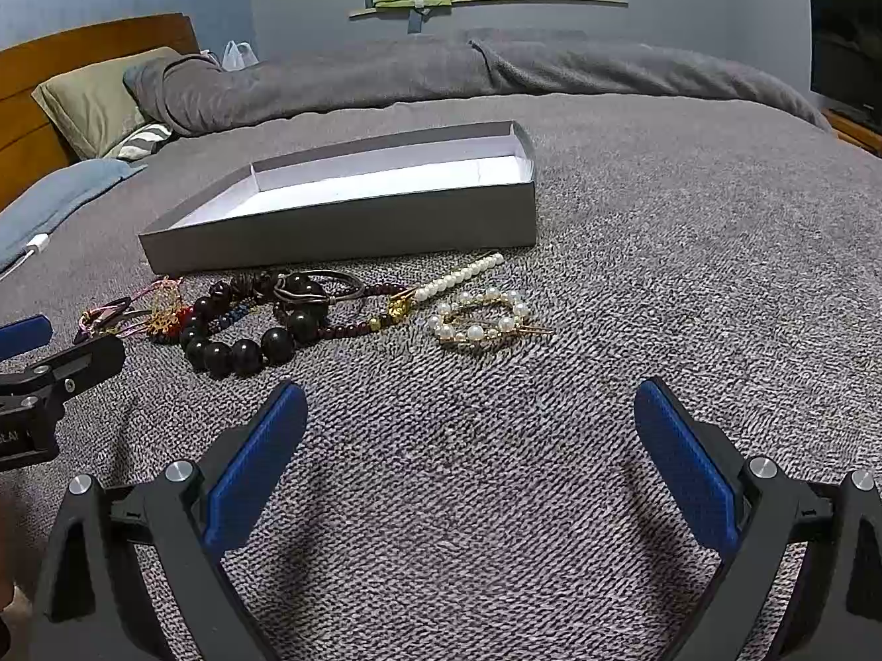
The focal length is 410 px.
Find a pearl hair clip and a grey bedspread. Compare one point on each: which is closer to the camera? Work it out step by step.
Pearl hair clip: at (462, 333), depth ≈ 15.5 cm
Grey bedspread: at (465, 521), depth ≈ 10.9 cm
Depths: 10.9 < 15.5
Answer: grey bedspread
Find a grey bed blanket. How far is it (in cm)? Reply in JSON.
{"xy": [186, 93], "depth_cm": 91.1}
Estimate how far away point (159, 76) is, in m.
0.885
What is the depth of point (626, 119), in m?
0.518
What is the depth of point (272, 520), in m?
0.108
